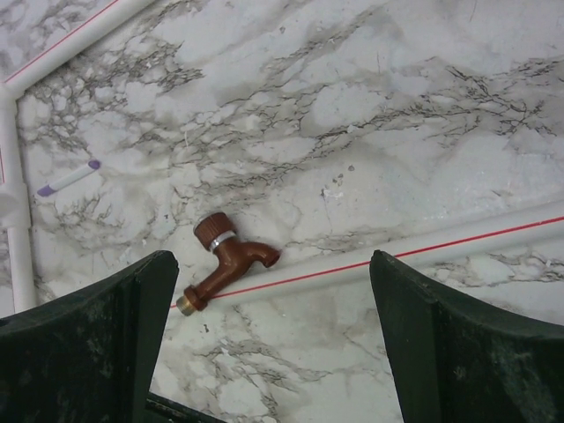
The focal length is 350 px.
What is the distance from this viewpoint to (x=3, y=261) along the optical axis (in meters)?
0.544

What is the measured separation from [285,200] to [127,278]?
0.246 metres

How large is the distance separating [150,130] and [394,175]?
0.298 metres

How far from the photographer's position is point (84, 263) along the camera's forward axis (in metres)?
0.464

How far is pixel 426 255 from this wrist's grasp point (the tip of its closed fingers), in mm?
190

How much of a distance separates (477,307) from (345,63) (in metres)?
0.295

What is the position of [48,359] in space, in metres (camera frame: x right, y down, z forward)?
(-0.048, 0.030, 0.070)

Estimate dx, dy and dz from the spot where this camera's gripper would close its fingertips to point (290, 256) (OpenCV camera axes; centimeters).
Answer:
(1.1, 2.2, 19.2)

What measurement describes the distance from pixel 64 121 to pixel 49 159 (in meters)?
0.062

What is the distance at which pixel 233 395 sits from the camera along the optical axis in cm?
36.1

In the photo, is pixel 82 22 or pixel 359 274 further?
pixel 82 22

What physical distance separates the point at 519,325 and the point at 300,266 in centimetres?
27.1

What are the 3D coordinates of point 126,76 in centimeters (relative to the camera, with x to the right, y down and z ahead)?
(-20.7, -18.0, 44.8)

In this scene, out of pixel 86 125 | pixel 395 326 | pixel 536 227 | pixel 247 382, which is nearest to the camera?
pixel 395 326

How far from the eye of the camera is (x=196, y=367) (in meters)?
0.382

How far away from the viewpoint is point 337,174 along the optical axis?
1.069ft

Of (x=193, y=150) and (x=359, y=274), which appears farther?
(x=193, y=150)

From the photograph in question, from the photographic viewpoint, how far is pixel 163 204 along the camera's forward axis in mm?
411

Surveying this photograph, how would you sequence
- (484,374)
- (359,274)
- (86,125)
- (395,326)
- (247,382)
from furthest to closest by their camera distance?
(86,125), (247,382), (359,274), (395,326), (484,374)

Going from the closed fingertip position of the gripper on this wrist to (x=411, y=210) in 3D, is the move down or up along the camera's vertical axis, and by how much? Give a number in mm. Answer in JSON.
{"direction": "up", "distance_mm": 23}

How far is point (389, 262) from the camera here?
0.405 ft

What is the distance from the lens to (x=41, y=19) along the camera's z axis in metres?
0.530

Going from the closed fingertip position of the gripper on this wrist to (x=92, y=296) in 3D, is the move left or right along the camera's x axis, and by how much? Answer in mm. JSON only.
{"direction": "left", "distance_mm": 47}

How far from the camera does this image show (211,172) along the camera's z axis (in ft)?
1.261

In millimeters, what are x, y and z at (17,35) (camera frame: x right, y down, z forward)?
(-435, -290, 555)

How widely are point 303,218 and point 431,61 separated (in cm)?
17.9

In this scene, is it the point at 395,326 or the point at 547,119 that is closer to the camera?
the point at 395,326
